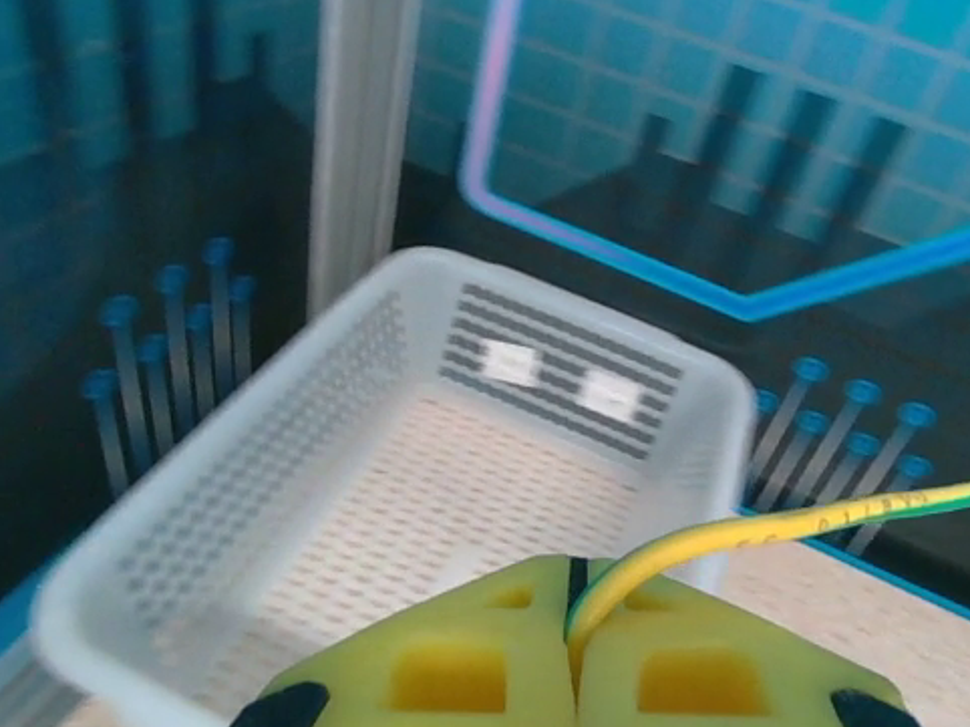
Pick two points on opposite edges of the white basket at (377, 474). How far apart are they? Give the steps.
Physical size ≈ 38.2 cm
Edges: (32, 628), (669, 336)
Apparent size = √((669 - 32)² + (628 - 336)²) = 701 px
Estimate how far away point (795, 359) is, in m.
0.522
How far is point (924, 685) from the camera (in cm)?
49.4
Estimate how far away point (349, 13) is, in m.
0.473
